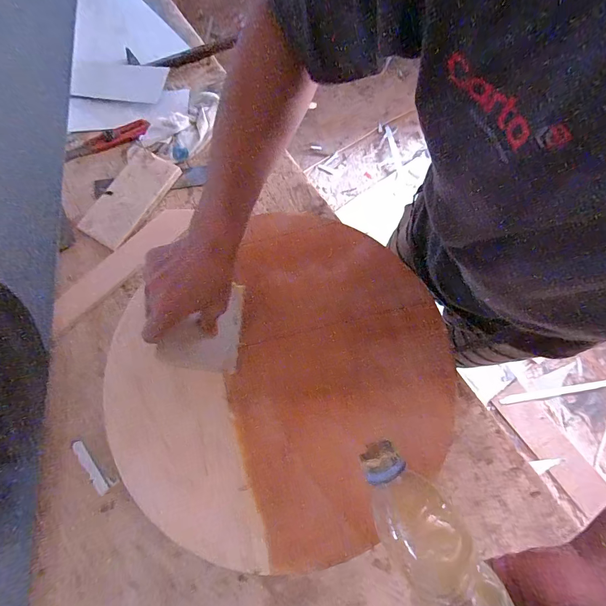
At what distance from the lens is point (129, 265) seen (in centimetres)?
57.3

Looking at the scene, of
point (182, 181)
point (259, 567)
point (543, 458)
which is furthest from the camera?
point (543, 458)

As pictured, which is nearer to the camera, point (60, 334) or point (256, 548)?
point (256, 548)

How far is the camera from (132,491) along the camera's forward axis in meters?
0.426

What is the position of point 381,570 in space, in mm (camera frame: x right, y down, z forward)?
(107, 365, 435)

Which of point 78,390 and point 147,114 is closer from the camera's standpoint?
point 78,390

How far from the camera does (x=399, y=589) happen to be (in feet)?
1.400

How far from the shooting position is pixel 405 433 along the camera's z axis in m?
0.473

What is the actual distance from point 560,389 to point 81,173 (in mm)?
1567

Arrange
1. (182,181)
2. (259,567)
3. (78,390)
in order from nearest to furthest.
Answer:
(259,567) → (78,390) → (182,181)

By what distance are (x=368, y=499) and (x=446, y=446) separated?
139 mm

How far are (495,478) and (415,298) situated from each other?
281 millimetres

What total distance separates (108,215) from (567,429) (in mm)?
1537

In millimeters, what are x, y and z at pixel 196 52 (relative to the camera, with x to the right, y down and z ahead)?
(-216, -504, 685)

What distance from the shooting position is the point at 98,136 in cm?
63.7

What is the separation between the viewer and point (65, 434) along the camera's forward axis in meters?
0.507

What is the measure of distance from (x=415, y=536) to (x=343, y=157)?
1.490 metres

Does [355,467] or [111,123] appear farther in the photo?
[111,123]

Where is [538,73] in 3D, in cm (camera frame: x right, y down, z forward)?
(22.7, -22.0, 32.4)

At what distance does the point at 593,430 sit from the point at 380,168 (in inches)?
51.54

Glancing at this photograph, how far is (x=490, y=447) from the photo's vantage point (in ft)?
1.546

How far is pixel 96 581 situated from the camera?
1.465 feet

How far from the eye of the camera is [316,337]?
0.490m
